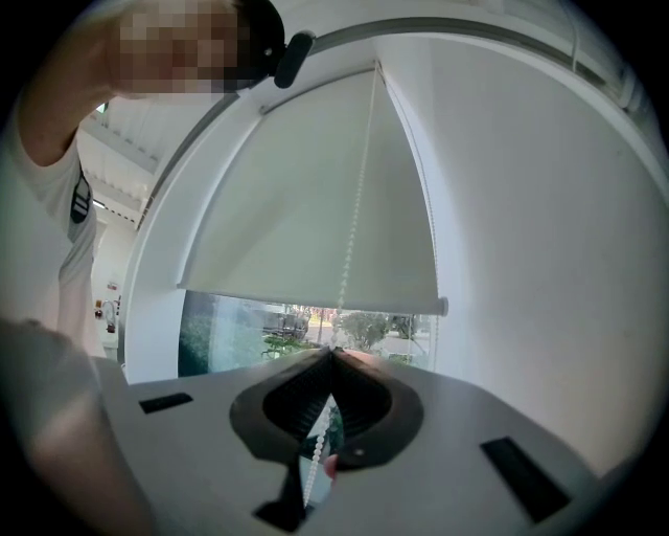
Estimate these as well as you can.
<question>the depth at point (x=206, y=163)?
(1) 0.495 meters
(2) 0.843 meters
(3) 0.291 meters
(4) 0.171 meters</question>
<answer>1</answer>
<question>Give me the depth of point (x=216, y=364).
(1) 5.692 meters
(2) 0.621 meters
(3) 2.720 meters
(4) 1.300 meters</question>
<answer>2</answer>
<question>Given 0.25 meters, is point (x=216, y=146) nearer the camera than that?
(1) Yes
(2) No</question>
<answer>2</answer>
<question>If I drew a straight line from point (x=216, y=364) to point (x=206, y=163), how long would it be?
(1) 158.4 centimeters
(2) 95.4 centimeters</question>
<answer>2</answer>
